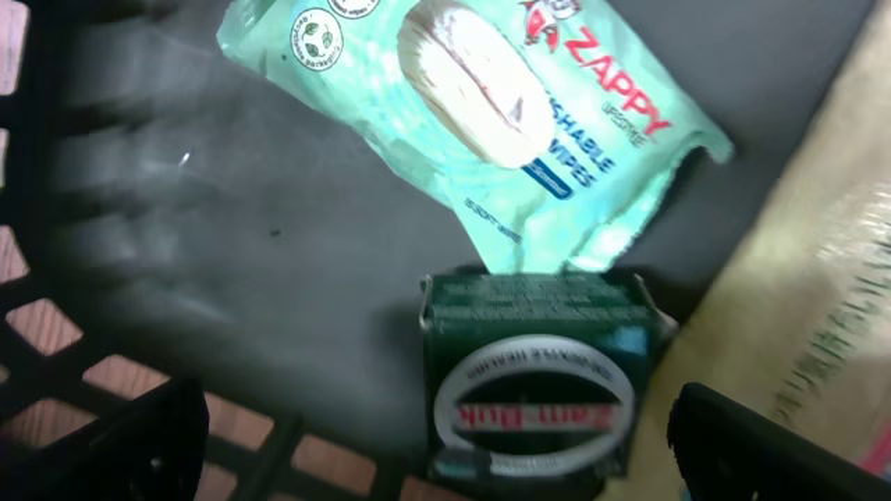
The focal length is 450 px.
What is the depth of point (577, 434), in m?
0.128
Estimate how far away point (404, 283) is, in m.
0.149
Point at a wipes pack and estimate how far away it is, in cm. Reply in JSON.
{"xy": [474, 96], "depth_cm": 11.2}
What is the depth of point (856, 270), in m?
0.109
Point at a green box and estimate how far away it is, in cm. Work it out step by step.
Pixel: (536, 376)
Endpoints: (424, 379), (648, 375)
Size in pixels = sqrt((648 - 424)^2 + (379 - 375)^2) = 224 px
Physical size: about 5.9 cm
Depth = focal length * physical size / size in pixels = 450 * 5.9 / 224 = 11.9 cm
